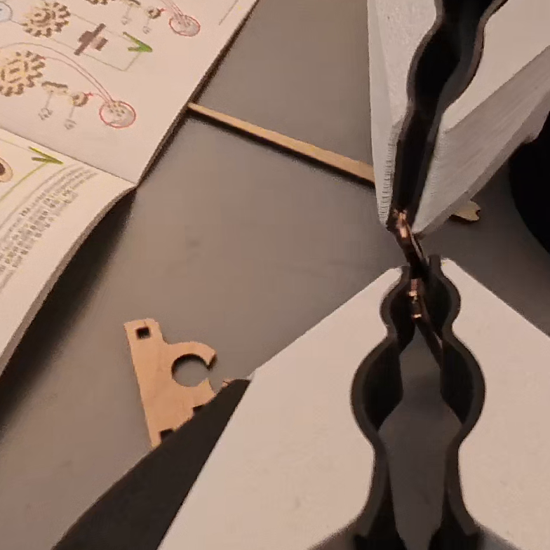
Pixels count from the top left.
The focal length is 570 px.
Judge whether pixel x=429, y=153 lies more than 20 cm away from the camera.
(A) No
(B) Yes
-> (A)
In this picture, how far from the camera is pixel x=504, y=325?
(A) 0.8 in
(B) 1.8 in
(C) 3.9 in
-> (C)
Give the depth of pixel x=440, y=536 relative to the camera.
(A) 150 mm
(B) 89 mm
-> (A)
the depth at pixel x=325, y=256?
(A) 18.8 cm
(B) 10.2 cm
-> (A)
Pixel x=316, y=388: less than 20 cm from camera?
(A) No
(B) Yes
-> (B)
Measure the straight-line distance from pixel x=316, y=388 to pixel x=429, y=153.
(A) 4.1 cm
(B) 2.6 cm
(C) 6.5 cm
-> (C)
